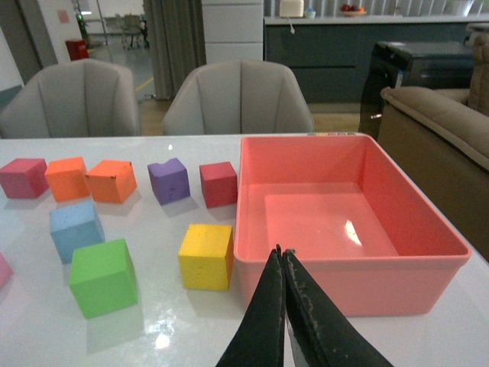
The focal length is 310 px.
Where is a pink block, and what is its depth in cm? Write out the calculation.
Location: (23, 179)
Edges: (24, 158), (24, 198)
Size in the image = 198 - 158 = 40 px
Real size ≈ 8.2 cm
Distance from the camera = focal length · real size / size in the image = 310 · 8.2 / 40 = 63.5 cm
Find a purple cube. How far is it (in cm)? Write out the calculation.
Location: (169, 176)
Edges: (165, 162), (174, 200)
Size in the image = √((174 - 165)² + (200 - 162)²) = 39 px
Real size ≈ 7.5 cm
Distance from the camera = focal length · real size / size in the image = 310 · 7.5 / 39 = 59.6 cm
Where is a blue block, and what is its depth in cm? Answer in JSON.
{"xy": [77, 228], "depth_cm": 43.6}
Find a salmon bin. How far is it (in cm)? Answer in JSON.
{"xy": [328, 198], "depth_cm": 59.1}
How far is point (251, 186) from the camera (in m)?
0.63
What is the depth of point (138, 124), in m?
1.02
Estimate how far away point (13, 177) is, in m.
0.59
